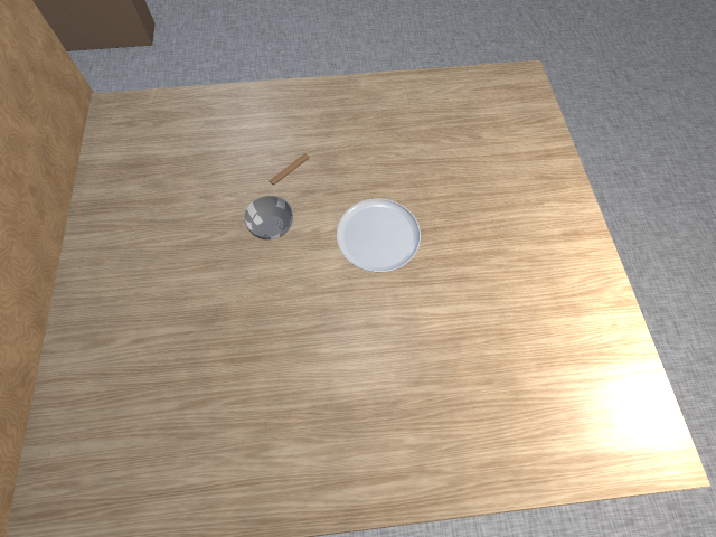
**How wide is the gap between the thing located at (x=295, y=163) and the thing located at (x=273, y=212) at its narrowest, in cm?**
6.6

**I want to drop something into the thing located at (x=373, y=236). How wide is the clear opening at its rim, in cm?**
17.4

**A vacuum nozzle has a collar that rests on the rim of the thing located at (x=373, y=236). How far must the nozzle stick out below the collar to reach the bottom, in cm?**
0.9

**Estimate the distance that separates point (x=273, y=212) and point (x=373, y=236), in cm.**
22.4

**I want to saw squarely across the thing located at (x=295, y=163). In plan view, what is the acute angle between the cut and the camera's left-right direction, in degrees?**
44

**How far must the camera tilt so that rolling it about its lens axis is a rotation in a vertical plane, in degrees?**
65

